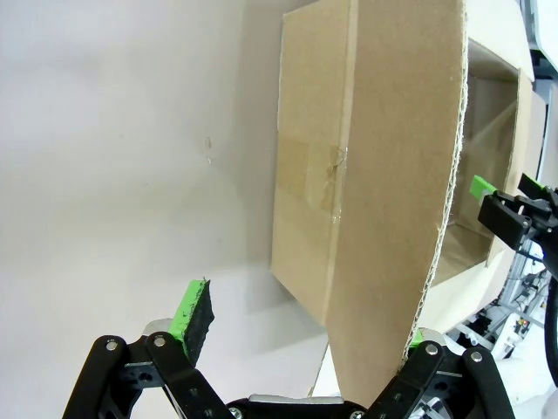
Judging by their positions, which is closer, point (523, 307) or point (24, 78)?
point (24, 78)

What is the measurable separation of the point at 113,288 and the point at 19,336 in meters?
0.124

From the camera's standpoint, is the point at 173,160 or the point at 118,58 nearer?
the point at 118,58

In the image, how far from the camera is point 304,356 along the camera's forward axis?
0.418m

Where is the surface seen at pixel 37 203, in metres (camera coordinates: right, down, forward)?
(-0.198, -0.009, 0.205)

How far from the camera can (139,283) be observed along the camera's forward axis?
0.272 m

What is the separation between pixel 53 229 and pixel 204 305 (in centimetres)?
18.4

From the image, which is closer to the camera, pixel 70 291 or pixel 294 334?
pixel 70 291

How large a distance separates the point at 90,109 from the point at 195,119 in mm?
89

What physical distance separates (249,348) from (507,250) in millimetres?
727

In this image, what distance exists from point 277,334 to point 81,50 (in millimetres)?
367

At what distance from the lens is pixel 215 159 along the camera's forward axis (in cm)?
27.0

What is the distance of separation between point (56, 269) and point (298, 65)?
0.883 ft

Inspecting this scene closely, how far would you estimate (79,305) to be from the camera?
247 mm

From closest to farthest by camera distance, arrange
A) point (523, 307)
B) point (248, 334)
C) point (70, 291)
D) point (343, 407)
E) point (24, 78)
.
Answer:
point (343, 407), point (24, 78), point (70, 291), point (248, 334), point (523, 307)

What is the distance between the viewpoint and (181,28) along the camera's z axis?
0.218 m

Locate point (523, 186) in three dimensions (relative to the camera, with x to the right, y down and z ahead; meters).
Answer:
(0.329, -0.038, 0.335)

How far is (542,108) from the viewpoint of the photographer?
0.592 meters

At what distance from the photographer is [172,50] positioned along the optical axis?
221 mm

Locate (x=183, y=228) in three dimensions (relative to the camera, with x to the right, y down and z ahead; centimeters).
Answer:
(-8.6, 1.3, 27.7)

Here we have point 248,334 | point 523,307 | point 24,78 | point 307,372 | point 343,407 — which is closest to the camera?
point 343,407

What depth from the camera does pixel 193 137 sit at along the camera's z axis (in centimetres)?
25.5

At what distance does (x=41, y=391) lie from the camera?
0.797ft
